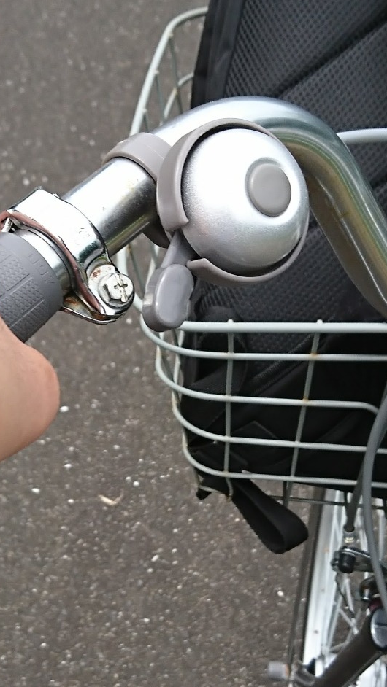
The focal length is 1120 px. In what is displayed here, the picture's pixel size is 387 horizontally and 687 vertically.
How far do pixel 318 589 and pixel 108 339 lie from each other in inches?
48.0

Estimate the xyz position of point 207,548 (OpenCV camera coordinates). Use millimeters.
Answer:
(30, 460, 2496)

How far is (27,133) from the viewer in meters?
3.54

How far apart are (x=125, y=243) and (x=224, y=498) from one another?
2.03 m

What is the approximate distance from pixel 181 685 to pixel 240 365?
1.23 meters

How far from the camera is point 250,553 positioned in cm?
249

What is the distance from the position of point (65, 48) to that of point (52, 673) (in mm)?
2449

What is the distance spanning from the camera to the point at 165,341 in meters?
1.05

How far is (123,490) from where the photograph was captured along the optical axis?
8.50ft

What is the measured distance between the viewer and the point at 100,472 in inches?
103

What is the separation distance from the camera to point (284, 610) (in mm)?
2382

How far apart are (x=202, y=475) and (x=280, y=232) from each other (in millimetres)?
724

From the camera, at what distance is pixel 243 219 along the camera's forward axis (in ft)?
1.94

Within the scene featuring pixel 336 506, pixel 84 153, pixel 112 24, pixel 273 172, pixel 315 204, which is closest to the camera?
pixel 273 172

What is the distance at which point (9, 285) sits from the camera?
0.63 metres

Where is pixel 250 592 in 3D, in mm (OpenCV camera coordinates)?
(123, 538, 2411)

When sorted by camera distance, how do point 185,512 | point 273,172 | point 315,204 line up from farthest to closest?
point 185,512 → point 315,204 → point 273,172

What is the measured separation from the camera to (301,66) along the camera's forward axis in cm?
141

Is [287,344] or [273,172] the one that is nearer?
[273,172]

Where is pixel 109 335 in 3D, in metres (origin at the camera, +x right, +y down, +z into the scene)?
(-0.23, -0.02, 3.05)

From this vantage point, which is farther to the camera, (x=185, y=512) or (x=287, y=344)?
(x=185, y=512)

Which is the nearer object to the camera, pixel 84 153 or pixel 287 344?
pixel 287 344

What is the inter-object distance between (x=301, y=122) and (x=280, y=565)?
191 cm
